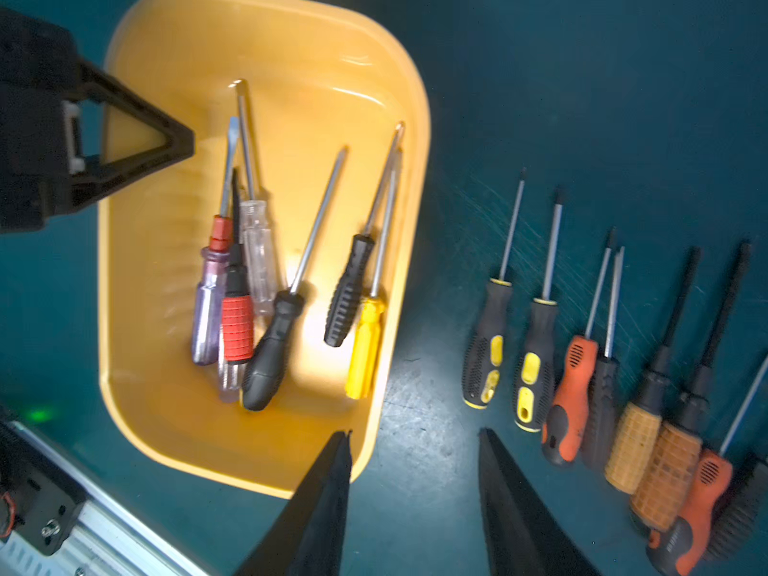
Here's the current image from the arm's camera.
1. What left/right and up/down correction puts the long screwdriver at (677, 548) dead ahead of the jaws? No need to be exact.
Shift 18 cm right and 15 cm down.
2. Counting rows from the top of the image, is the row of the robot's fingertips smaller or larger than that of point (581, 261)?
The row number is larger for the robot's fingertips.
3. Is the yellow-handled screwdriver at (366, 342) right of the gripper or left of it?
Going by the photo, left.
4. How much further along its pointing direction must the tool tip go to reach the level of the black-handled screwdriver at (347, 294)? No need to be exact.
About 13 cm, forward only.
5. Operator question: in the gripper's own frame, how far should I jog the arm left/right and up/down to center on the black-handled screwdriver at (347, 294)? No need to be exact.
To center the black-handled screwdriver at (347, 294) on the tool axis, the gripper moves 4 cm left and 2 cm down.
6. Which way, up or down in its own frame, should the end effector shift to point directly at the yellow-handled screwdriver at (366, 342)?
To aim directly at the yellow-handled screwdriver at (366, 342), the end effector must shift, in its own frame, down.
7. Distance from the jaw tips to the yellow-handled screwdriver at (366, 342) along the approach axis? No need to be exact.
Looks like 12 cm.
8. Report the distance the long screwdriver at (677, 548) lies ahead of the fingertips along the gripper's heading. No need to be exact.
That'd be 5 cm.
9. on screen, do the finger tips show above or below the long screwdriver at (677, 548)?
The finger tips appear above the long screwdriver at (677, 548) in the shot.
